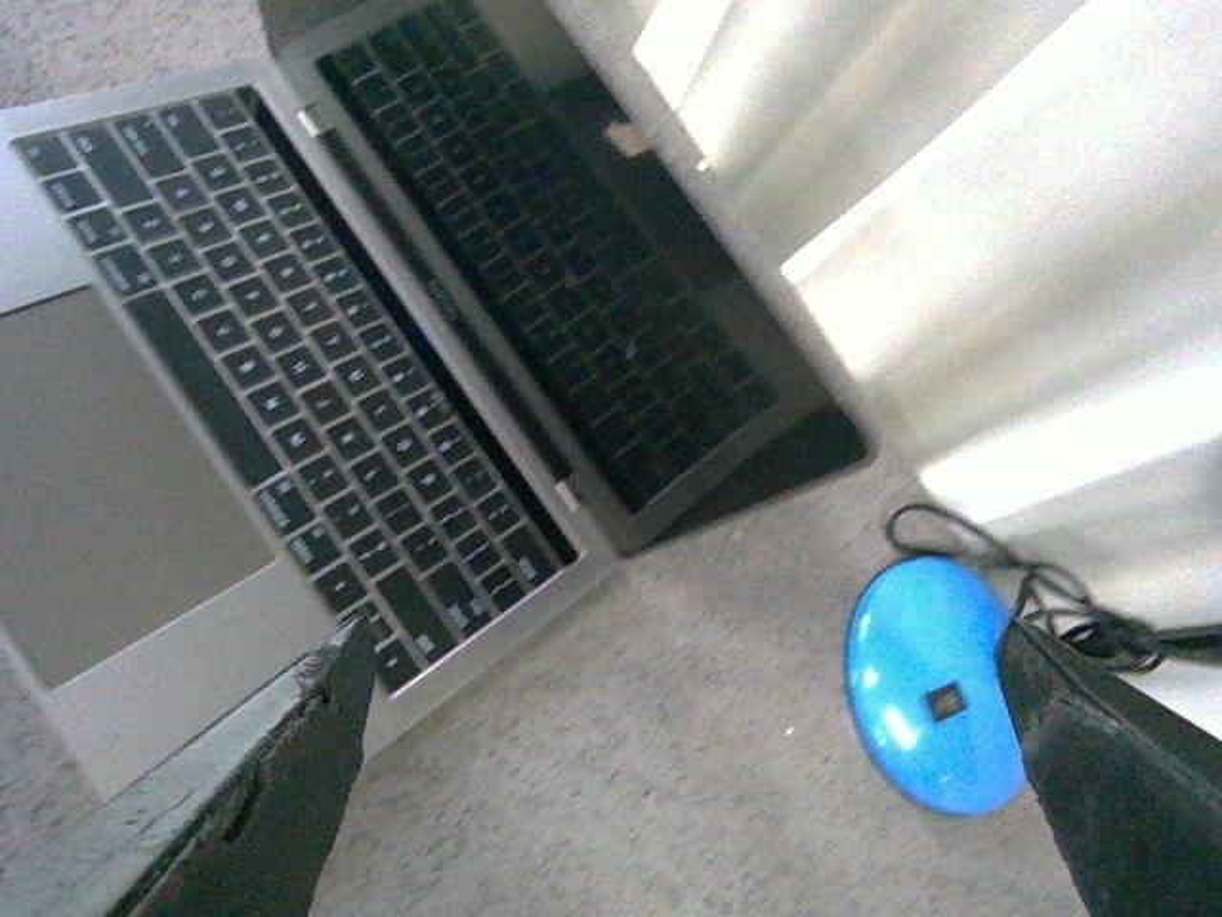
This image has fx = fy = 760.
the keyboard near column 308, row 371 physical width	101 millimetres
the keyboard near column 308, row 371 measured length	274 millimetres
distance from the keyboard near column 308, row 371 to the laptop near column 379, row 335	37 millimetres
